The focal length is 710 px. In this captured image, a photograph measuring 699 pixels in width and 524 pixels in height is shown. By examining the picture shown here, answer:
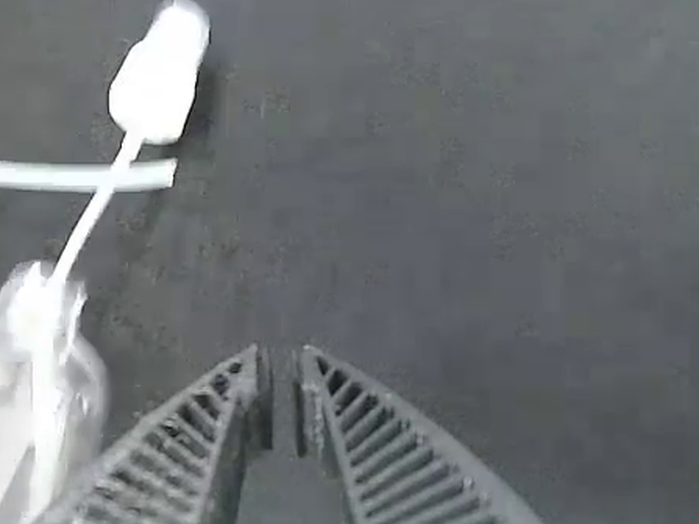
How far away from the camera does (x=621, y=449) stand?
0.606ft

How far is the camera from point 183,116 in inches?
8.69

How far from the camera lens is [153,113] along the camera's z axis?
0.704 ft

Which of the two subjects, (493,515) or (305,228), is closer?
(493,515)

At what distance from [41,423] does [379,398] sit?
104 mm

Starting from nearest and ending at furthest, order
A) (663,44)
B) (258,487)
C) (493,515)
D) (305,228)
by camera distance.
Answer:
1. (493,515)
2. (258,487)
3. (305,228)
4. (663,44)

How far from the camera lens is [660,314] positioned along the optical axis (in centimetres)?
20.4

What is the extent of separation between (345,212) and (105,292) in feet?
0.241

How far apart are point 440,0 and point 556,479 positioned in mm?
169

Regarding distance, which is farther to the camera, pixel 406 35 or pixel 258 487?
pixel 406 35

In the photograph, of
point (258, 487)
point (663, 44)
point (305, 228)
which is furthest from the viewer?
point (663, 44)

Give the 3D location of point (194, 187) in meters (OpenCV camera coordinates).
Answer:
(-0.048, -0.023, 0.215)

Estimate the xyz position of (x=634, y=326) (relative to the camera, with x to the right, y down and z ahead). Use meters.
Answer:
(0.080, 0.018, 0.201)

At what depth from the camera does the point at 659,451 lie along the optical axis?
185 millimetres

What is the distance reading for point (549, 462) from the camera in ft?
0.598

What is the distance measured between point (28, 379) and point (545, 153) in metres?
0.166

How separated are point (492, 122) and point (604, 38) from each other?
2.25 inches

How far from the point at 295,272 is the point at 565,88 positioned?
0.114 meters

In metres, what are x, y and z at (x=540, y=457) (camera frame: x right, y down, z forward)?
(0.049, 0.050, 0.182)

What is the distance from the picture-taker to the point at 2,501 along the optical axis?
16.8 centimetres

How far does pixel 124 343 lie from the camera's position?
0.626 ft

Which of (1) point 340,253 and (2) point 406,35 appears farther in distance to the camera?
(2) point 406,35

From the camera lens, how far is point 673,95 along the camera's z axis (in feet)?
0.793
